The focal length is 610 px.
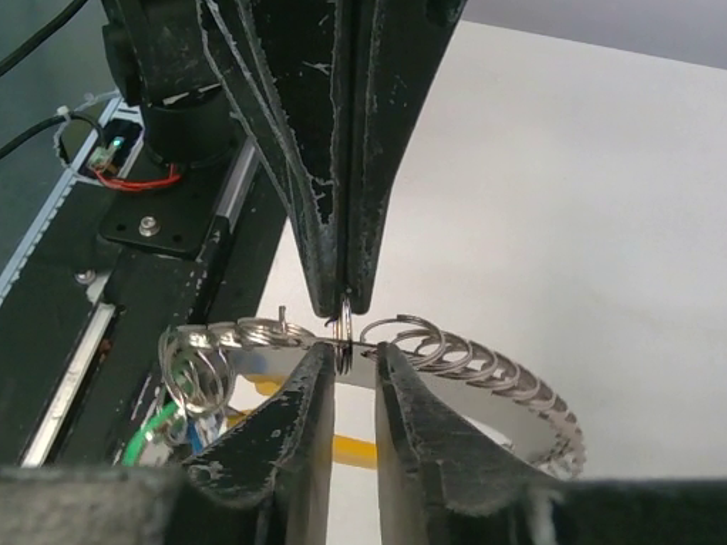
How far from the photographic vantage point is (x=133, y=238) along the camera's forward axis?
1.364 feet

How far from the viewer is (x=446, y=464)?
78mm

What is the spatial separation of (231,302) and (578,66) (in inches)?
15.83

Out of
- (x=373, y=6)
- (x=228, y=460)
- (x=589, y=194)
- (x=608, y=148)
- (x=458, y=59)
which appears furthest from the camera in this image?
(x=458, y=59)

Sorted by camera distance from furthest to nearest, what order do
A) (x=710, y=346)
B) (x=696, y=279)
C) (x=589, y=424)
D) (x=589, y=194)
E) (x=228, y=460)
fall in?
(x=589, y=194), (x=696, y=279), (x=710, y=346), (x=589, y=424), (x=228, y=460)

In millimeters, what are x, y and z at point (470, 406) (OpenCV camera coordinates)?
(30, 37, 169)

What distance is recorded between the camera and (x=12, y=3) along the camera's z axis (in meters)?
0.558

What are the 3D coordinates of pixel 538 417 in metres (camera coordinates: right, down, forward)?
(0.050, 0.042, 0.175)

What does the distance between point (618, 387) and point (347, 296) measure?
0.306 metres

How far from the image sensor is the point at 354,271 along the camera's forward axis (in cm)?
14.2

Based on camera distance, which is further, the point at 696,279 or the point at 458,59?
the point at 458,59

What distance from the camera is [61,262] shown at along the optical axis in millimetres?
406

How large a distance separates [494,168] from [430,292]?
0.136 meters

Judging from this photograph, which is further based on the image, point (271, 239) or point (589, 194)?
point (589, 194)

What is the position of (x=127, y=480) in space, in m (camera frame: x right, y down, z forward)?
(-0.013, 0.012, 0.034)

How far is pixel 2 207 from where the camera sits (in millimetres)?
427

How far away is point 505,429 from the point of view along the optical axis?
17.5 centimetres

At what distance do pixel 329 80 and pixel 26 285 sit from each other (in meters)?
0.356

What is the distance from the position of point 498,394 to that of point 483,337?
0.242 m

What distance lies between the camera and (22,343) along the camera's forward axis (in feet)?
1.218

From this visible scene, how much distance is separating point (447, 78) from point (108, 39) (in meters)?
0.304

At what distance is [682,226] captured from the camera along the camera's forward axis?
18.82 inches

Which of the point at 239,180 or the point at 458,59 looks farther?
the point at 458,59
